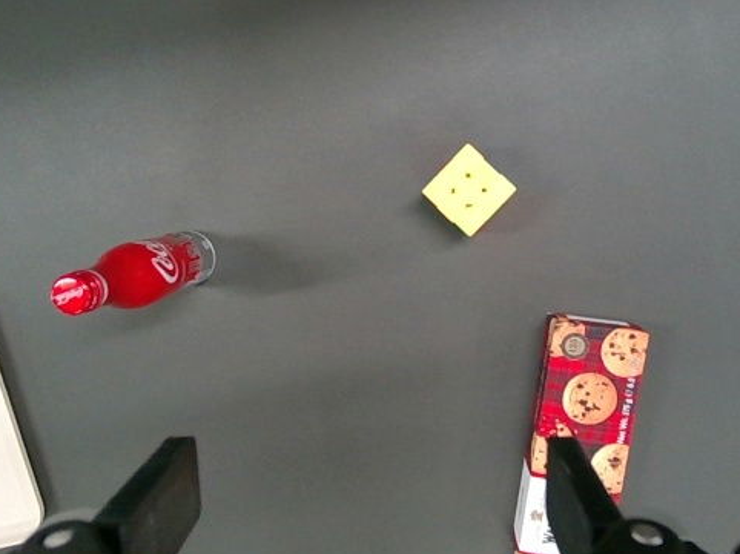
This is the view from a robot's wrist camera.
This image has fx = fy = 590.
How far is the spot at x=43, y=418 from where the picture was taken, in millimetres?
Seen from the camera, the spot at x=43, y=418 lies at a depth of 619 millimeters.

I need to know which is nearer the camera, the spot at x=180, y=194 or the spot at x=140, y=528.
Between the spot at x=180, y=194 and the spot at x=140, y=528, the lens is nearest to the spot at x=140, y=528.

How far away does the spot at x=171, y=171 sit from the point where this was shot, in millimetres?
Judging by eye, the spot at x=171, y=171 is 567 millimeters from the camera.

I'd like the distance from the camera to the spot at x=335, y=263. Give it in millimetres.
Judging by eye, the spot at x=335, y=263 is 566 millimeters from the camera.

